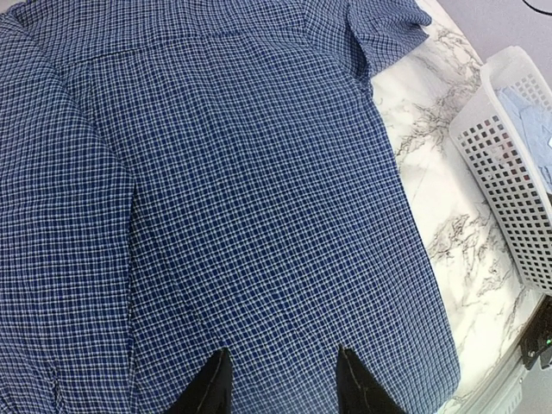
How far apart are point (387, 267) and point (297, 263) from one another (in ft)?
0.29

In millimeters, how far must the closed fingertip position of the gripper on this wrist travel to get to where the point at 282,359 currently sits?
137

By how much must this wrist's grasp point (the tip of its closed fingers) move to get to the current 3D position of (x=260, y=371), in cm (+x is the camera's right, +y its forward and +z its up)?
(-1.8, 11.6, -7.4)

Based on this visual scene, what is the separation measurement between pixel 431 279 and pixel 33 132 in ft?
1.32

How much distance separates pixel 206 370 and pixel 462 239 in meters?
0.33

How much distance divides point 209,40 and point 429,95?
11.43 inches

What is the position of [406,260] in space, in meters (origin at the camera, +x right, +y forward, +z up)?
(0.125, 0.269, -0.047)

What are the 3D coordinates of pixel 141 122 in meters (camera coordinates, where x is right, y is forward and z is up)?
(-0.122, 0.224, 0.079)

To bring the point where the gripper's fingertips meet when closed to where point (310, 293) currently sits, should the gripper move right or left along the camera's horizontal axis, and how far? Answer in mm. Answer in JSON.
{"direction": "right", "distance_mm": 24}

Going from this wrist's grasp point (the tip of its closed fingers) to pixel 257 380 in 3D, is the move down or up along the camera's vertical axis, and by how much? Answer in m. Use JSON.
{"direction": "down", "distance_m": 0.081}

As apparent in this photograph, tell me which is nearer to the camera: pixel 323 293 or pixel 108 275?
pixel 108 275

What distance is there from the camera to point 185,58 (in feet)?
0.81

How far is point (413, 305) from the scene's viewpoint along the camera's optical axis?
260 millimetres

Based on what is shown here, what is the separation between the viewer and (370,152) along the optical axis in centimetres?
28.0

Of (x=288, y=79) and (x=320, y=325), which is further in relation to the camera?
(x=288, y=79)

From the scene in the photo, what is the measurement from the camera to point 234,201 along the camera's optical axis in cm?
23.2

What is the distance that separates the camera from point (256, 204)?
0.777ft

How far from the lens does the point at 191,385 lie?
6.8cm

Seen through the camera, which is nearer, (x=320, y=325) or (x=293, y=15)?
(x=320, y=325)

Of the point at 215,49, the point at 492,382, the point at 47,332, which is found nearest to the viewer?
the point at 47,332

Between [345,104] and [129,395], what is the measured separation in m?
0.32

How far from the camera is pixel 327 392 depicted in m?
0.22

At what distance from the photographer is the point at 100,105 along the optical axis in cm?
21.4

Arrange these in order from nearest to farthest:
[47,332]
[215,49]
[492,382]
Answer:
[47,332] → [215,49] → [492,382]

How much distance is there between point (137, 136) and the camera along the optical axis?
0.722 ft

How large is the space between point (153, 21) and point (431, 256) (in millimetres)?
389

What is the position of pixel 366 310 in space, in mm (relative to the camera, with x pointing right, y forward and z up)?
(76, 241, -87)
